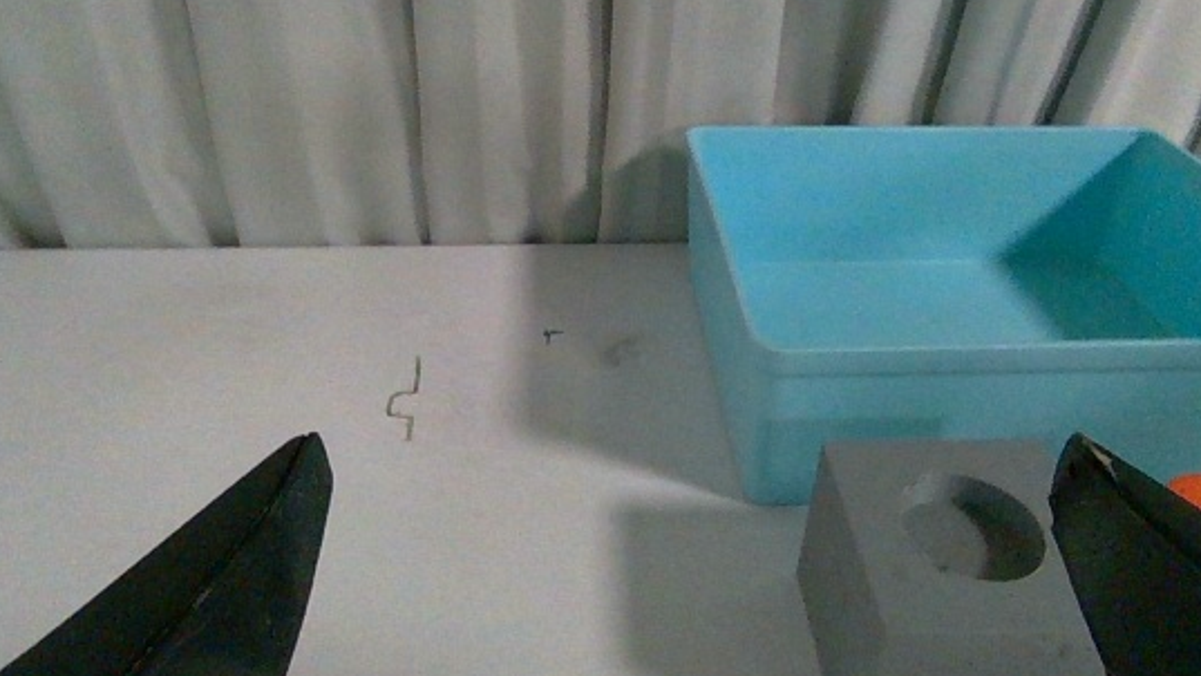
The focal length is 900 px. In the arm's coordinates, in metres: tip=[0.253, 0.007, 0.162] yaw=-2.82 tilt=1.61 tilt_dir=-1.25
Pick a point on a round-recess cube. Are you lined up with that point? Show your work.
Round-recess cube: pixel (951, 630)
Spot straight below the gripper: below the image
Gap right in the image ≈ 0.114 m
Gap up in the image ≈ 0.116 m
Image right, in the arm's axes = (cos(yaw), sin(yaw)) = (cos(-2.82), sin(-2.82)) = (-0.949, -0.316)
Image up, in the arm's axes = (-sin(yaw), cos(yaw)) = (0.316, -0.949)
Move = gap right × image right + gap up × image up = 0.114 × (-0.949, -0.316) + 0.116 × (0.316, -0.949) = (-0.072, -0.146) m
New position = tip + move = (0.253, 0.007) + (-0.072, -0.146) = (0.181, -0.139) m
Distance to move = √((-0.072)² + (-0.146)²) = 0.163 m
Lined up (within 0.02 m)? 0.163 ≥ 0.02, so no
